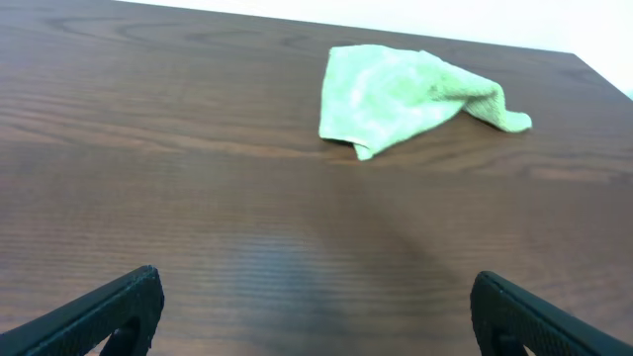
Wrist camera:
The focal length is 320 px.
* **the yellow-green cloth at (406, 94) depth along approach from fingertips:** 10.9 in
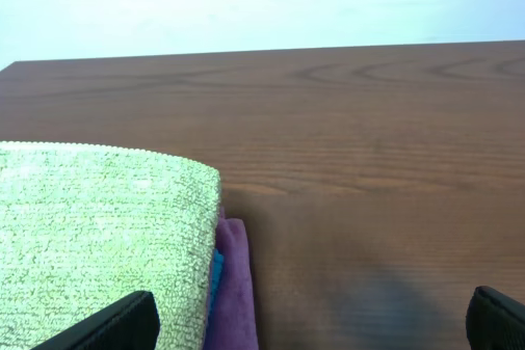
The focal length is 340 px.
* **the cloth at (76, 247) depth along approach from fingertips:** 2.2 in
